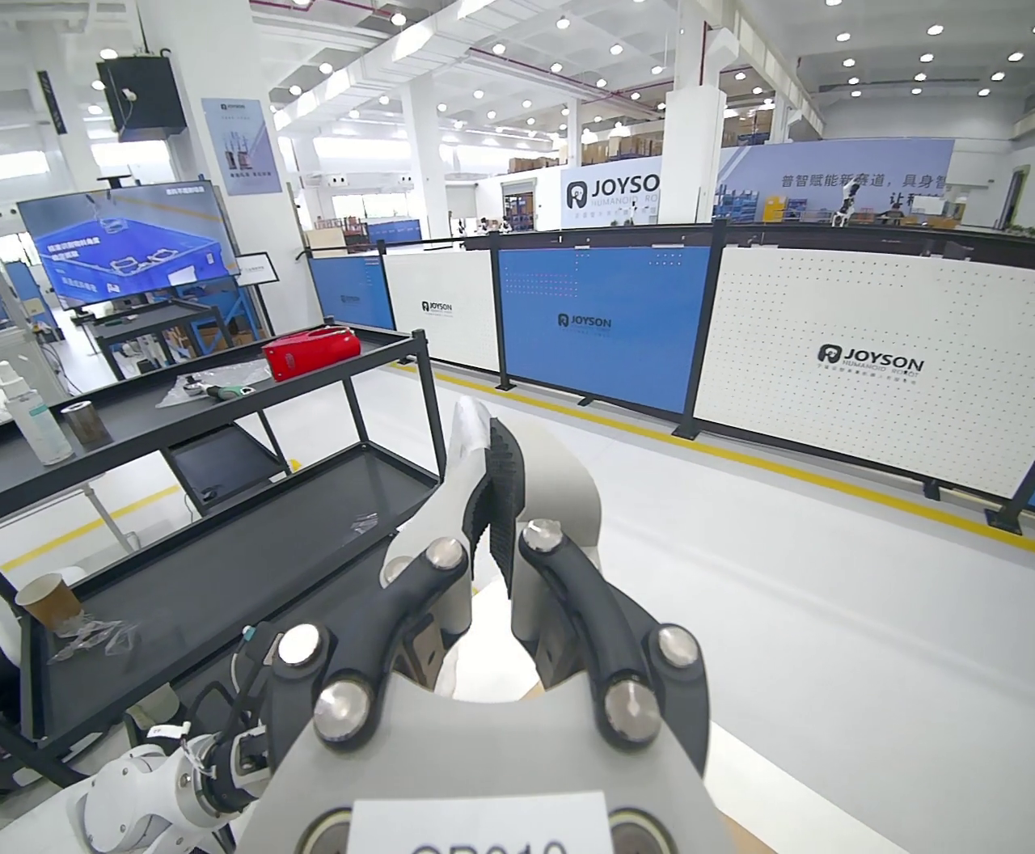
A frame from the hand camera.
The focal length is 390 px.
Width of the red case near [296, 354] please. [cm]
7 cm

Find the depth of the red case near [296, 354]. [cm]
62 cm

